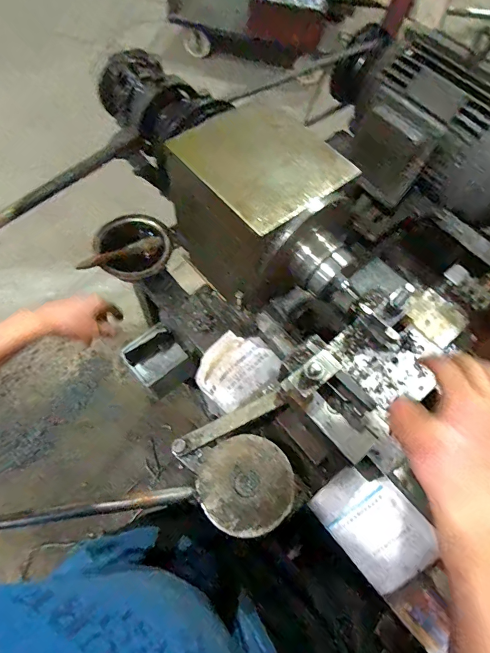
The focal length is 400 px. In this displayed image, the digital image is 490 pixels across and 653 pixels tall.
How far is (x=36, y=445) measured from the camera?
1.261 m

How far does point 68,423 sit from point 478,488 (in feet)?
4.200

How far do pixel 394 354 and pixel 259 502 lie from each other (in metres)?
0.224

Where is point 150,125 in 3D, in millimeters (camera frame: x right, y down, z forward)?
(-134, -286, 571)

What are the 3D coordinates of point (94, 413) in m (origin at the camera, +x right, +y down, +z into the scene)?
(-0.496, 0.287, 1.325)

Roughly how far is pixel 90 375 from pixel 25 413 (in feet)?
0.754

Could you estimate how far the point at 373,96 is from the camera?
0.629 metres

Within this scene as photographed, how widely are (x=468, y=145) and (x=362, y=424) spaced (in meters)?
0.438

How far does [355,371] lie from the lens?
1.496 feet

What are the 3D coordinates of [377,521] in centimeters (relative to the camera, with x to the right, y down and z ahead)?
(18.0, 26.6, 54.8)

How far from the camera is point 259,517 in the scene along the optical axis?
16.09 inches

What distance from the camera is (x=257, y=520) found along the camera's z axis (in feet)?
1.338

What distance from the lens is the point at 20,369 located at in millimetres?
1372

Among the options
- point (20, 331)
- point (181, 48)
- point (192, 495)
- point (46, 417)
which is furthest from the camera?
point (181, 48)

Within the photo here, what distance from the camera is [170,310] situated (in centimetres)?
72.6

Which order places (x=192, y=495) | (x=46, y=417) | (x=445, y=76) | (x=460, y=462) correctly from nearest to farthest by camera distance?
(x=460, y=462) → (x=192, y=495) → (x=445, y=76) → (x=46, y=417)

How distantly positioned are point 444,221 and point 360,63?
339 mm

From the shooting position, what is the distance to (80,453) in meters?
1.281

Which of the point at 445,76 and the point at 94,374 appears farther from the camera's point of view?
the point at 94,374

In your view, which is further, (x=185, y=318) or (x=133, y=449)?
(x=133, y=449)

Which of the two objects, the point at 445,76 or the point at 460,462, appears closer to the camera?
the point at 460,462

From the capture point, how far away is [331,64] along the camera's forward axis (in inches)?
27.37

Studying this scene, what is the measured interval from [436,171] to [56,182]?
0.551 metres
